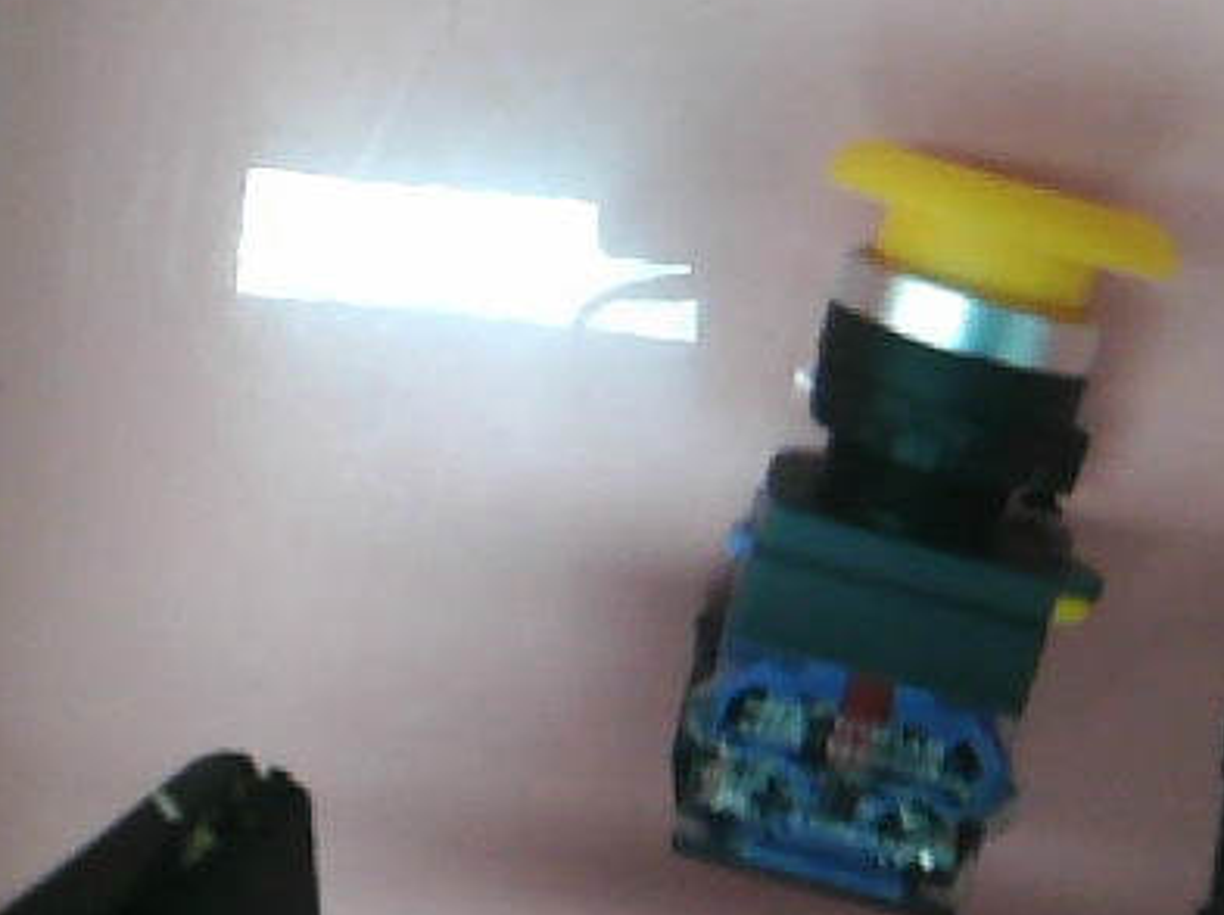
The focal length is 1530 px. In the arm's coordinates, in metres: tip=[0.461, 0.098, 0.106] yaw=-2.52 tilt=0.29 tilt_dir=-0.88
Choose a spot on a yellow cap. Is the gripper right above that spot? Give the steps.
Yellow cap: at (995, 238)
Spot straight below the gripper: (769, 710)
Gap right in the image: about 0.024 m
Gap up in the image: about 0.048 m
Image right, in the arm's axes = (cos(yaw), sin(yaw)) = (cos(-2.52), sin(-2.52)) = (-0.813, -0.582)
Image up, in the arm's axes = (-sin(yaw), cos(yaw)) = (0.582, -0.813)
Move = gap right * image right + gap up * image up = 0.024 * (-0.813, -0.582) + 0.048 * (0.582, -0.813) = (0.008, -0.053) m
Target = tip + move = (0.461, 0.098) + (0.008, -0.053) = (0.469, 0.045) m
Length of the move = sqrt(0.008^2 + (-0.053)^2) = 0.054 m
Lined up (within 0.02 m)? 0.054 >= 0.02, so no
